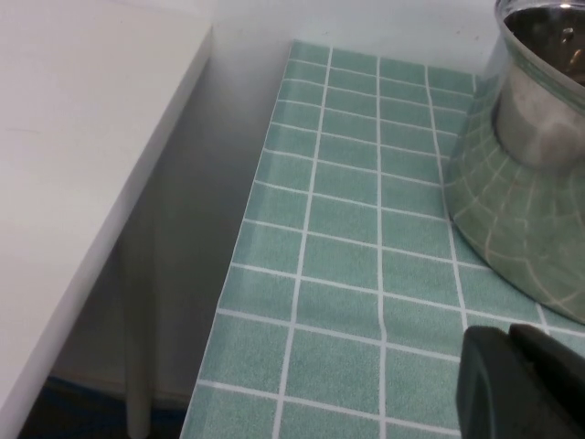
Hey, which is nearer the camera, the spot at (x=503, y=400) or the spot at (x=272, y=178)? the spot at (x=503, y=400)
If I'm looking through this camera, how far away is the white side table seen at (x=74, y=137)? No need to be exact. 39 cm
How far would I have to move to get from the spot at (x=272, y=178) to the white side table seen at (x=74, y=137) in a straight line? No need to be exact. 14 cm
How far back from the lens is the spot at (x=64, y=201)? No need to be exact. 34 cm
